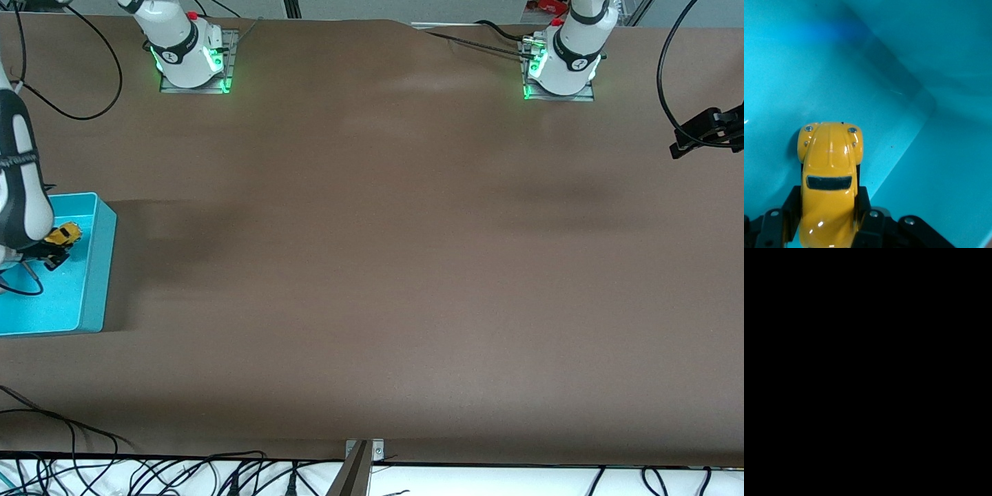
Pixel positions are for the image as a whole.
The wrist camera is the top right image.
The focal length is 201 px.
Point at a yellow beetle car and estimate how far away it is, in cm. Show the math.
Pixel: (829, 181)
Opposite edges: (801, 185), (858, 185)
Apparent size = 858 − 801 = 57 px
Real size ≈ 3.9 cm
Distance = focal length × real size / apparent size = 201 × 3.9 / 57 = 13.8 cm
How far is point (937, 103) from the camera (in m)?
0.22
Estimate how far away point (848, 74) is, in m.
0.17
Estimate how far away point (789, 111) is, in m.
0.16
